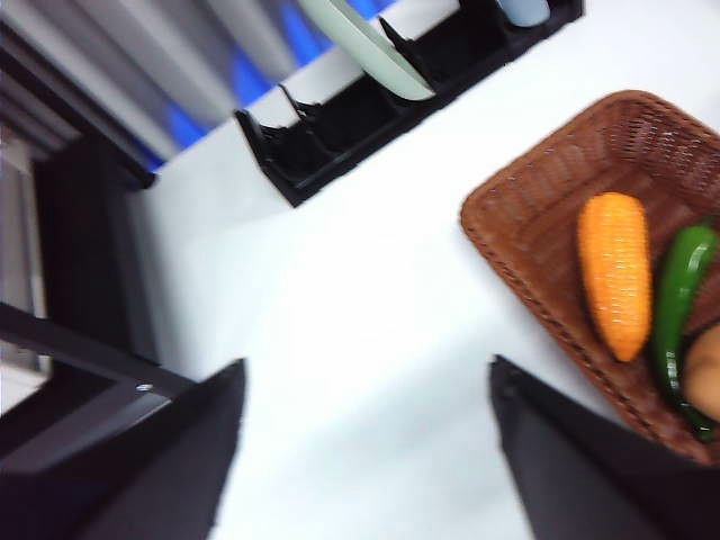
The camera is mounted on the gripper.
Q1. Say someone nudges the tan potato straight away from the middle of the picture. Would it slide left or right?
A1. right

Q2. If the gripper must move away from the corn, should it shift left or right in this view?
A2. left

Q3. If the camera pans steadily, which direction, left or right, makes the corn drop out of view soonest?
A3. left

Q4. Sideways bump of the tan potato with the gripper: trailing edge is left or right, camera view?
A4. left

